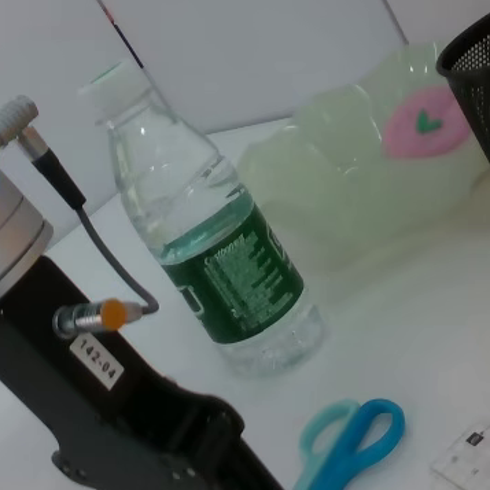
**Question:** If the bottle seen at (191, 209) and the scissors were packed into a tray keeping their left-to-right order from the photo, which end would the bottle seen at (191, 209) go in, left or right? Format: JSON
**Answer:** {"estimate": "left"}

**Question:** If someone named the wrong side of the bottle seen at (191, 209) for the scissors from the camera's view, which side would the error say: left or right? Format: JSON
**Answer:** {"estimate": "left"}

